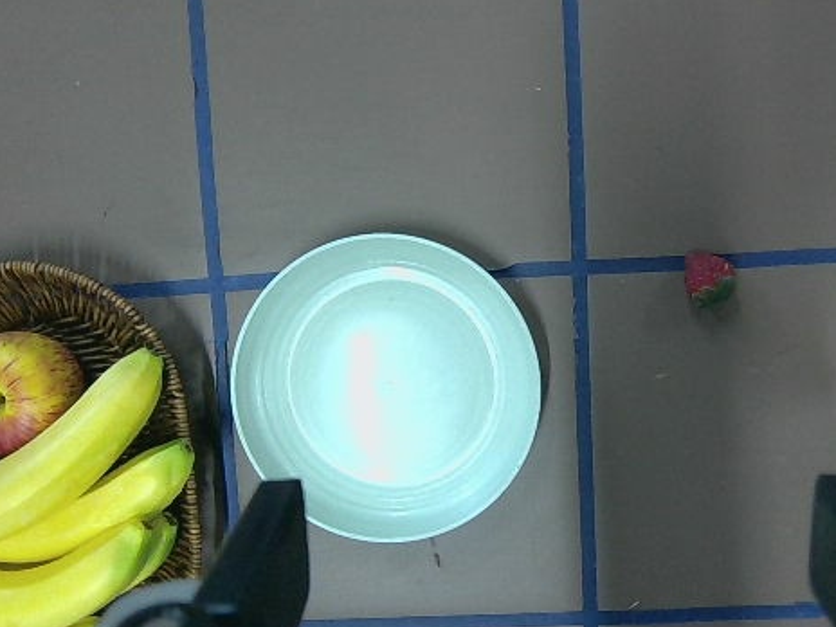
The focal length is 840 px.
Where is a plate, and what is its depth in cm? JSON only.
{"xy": [384, 375], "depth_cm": 55.0}
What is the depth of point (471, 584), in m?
0.569
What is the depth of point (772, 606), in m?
0.566
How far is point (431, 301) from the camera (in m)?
0.544
